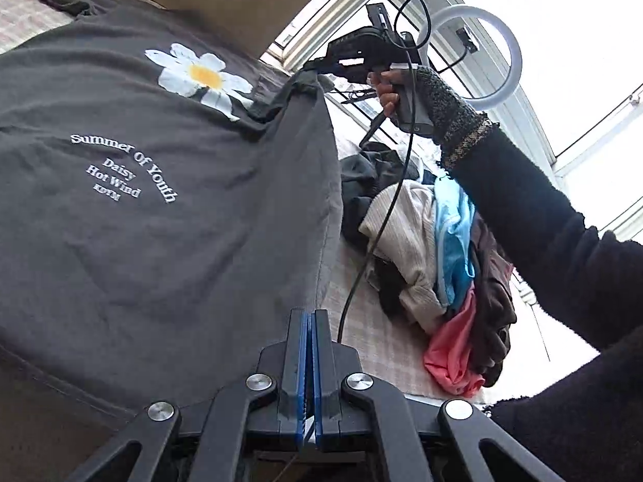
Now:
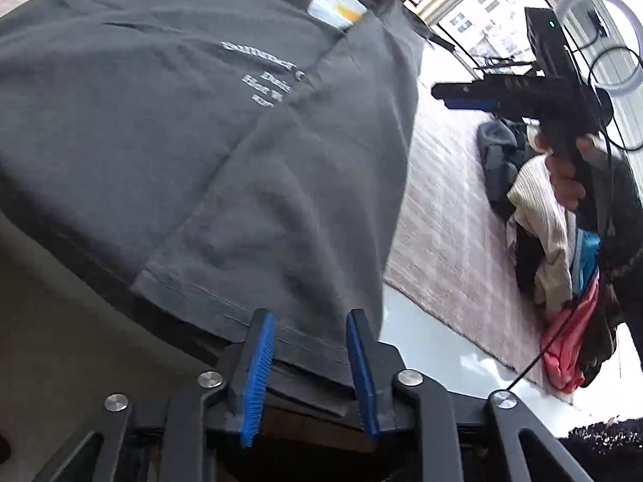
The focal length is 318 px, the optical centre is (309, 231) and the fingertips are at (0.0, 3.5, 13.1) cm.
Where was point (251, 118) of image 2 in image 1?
[93, 209]
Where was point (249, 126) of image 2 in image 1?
[92, 218]
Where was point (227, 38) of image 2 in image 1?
[77, 130]
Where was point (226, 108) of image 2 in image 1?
[72, 201]
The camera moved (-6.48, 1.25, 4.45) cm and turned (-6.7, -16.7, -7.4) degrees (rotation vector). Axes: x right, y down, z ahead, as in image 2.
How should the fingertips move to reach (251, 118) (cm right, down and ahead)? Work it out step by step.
In image 1: (93, 209)
Lens distortion: too large to triangulate
Estimated depth: about 20.7 cm
Right of the camera: about -4.0 cm
Down from the camera: about -7.8 cm
Offset = (right, down, depth) - fingertips = (-4.0, -7.8, 20.7) - (0.0, 3.5, 13.1) = (-4.0, -11.3, 7.6) cm
Is that point where the fingertips would close? no
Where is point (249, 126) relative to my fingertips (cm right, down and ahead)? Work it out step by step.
In image 1: (92, 218)
Lens distortion: too large to triangulate
Estimated depth: about 20.3 cm
Right of the camera: about -4.0 cm
Down from the camera: about -7.1 cm
Offset = (right, down, depth) - fingertips = (-4.0, -7.1, 20.3) - (0.0, 3.5, 13.1) = (-4.0, -10.6, 7.2) cm
Is that point where the fingertips would close? no
